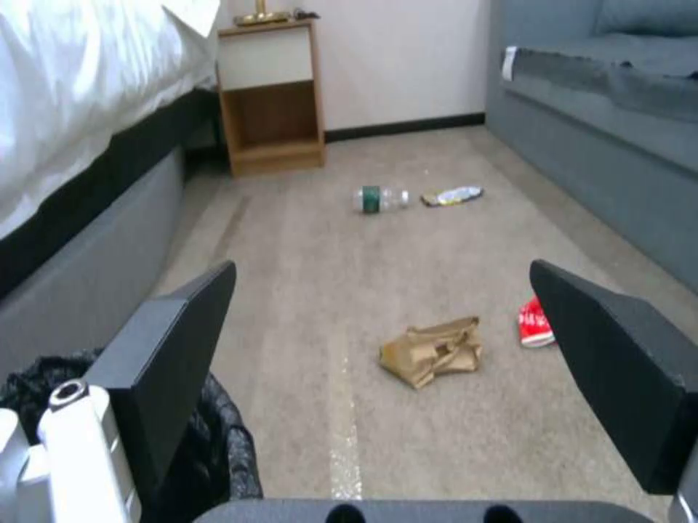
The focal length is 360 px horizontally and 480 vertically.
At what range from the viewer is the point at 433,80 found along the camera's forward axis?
5.689 ft

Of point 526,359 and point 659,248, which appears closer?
point 526,359

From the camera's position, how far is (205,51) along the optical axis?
3.979 feet

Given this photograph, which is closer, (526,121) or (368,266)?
(368,266)

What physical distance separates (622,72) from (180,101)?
1282 millimetres

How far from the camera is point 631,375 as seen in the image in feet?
0.28

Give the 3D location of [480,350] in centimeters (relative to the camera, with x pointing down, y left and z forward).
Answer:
(11.4, -22.9, 63.0)

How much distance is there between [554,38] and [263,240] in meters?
1.37

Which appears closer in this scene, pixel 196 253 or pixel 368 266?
pixel 368 266

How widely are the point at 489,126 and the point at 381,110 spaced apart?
521 millimetres

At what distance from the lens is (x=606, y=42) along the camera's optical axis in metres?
1.17

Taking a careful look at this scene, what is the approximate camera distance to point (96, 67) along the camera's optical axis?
68.7 centimetres

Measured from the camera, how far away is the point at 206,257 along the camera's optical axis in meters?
1.02

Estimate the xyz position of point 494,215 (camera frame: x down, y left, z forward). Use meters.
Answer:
(-0.110, -0.427, 1.063)

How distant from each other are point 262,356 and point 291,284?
209 mm

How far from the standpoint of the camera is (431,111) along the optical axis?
178.4 centimetres

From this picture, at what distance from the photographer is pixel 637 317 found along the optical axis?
91 millimetres

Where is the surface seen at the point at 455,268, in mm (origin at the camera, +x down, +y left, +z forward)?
(7, -254, 868)

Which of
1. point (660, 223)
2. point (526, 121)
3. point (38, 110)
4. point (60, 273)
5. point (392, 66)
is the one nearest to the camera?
point (38, 110)

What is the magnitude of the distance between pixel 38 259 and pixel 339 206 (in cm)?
79.1

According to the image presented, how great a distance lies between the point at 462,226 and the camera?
1.03m

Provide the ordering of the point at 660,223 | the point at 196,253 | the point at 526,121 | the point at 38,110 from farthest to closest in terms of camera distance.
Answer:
1. the point at 526,121
2. the point at 196,253
3. the point at 660,223
4. the point at 38,110

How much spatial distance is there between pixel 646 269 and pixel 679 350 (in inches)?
36.47
